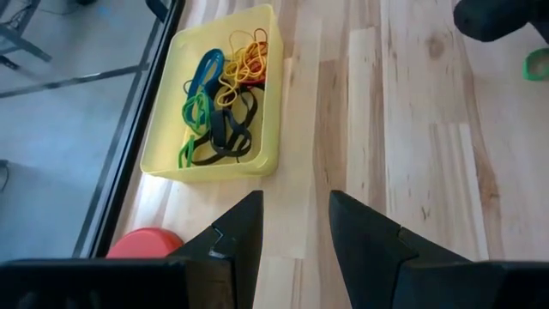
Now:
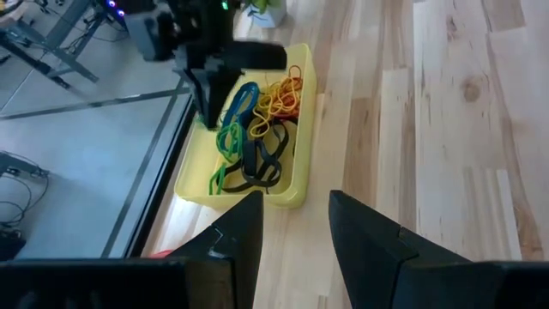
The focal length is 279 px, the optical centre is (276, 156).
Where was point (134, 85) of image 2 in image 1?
[93, 62]
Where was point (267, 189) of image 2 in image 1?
[237, 158]
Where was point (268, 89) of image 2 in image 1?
[233, 56]
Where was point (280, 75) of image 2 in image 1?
[245, 41]
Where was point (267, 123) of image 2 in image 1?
[234, 91]
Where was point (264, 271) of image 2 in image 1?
hidden
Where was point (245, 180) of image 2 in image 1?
[215, 152]
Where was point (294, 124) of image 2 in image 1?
[262, 90]
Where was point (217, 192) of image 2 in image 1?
[187, 165]
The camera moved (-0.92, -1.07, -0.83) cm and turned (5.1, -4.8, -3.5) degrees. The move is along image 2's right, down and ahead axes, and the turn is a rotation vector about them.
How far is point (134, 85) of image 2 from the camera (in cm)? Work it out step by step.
Match in image 1: (93, 62)
Lens distortion: small
Without the rotation = (93, 62) rotated by (-5.1, 4.8, 3.5) degrees = (134, 83)
Parallax in y = 83 − 85 = -2 px, too small to triangulate
Depth ≈ 274.0 cm
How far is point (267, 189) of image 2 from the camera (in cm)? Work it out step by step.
Match in image 1: (237, 158)
Lens distortion: small
Without the rotation = (237, 158) rotated by (-5.1, 4.8, 3.5) degrees = (260, 181)
Parallax in y = 181 − 189 = -8 px, too small to triangulate
Depth ≈ 41.1 cm
